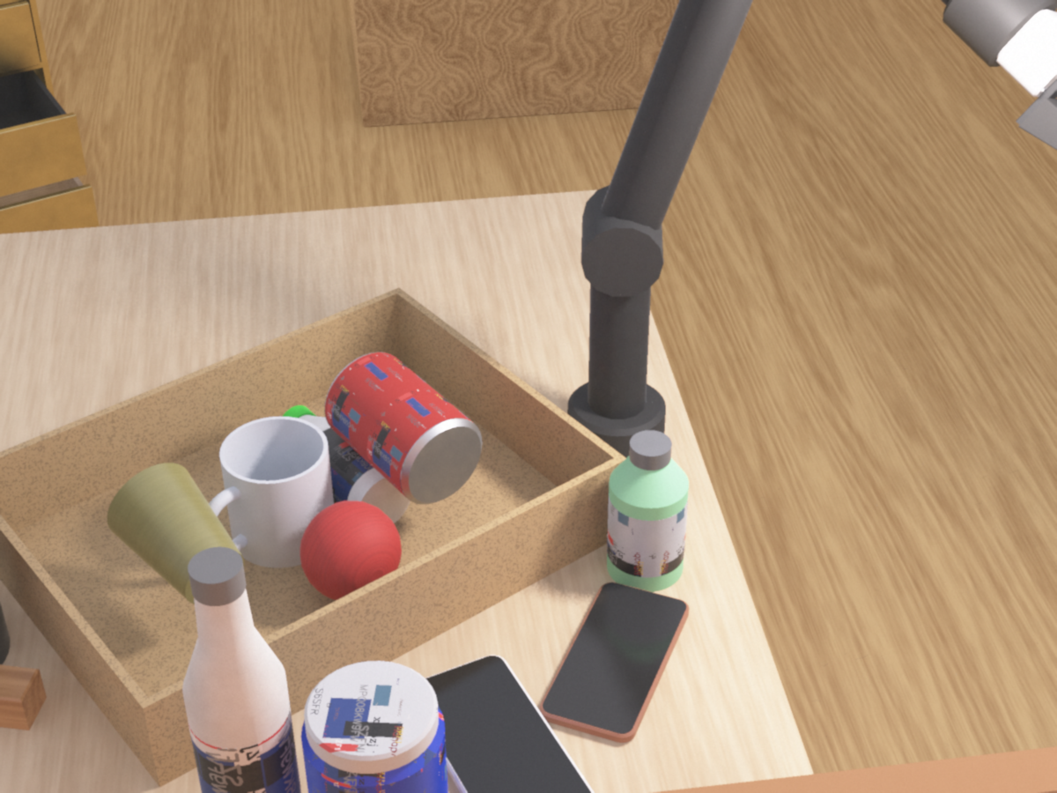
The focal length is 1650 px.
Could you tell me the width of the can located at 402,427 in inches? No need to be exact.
3 inches
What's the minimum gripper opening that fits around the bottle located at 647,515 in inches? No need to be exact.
2 inches
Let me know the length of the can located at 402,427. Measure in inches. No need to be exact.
5 inches
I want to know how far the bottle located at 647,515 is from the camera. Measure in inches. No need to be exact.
47 inches
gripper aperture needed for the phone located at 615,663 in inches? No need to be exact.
3 inches
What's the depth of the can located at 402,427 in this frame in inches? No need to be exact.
47 inches
